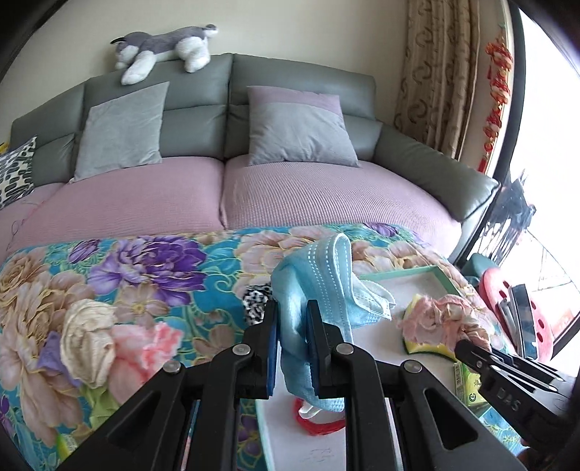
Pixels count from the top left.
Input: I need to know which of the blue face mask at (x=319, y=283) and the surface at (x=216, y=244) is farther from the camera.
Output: The surface at (x=216, y=244), it's more distant.
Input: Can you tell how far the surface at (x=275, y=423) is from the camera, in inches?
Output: I'd say 5.9 inches.
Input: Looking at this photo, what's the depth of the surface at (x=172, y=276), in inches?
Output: Roughly 11.0 inches from the viewpoint.
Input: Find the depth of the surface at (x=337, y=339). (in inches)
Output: Estimated at 3.3 inches.
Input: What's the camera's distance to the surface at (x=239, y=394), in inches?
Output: 2.4 inches or so.
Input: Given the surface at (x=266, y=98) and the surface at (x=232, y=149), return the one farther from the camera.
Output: My answer is the surface at (x=232, y=149).
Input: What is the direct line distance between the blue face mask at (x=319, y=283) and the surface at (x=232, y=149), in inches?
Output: They're about 34.8 inches apart.
